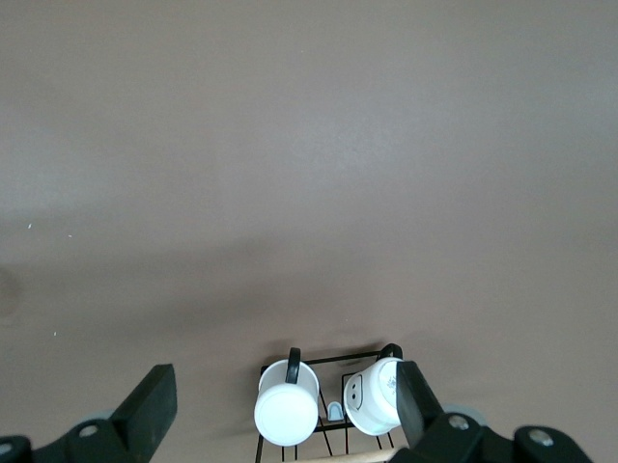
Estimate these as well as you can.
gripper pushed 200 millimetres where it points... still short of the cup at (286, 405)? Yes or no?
yes
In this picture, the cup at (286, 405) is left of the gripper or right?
Measured against the claw, the cup at (286, 405) lies left.
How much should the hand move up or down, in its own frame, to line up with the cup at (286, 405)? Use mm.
Seen from the wrist camera, the cup at (286, 405) sits off the gripper axis vertically, at 210 millimetres down.
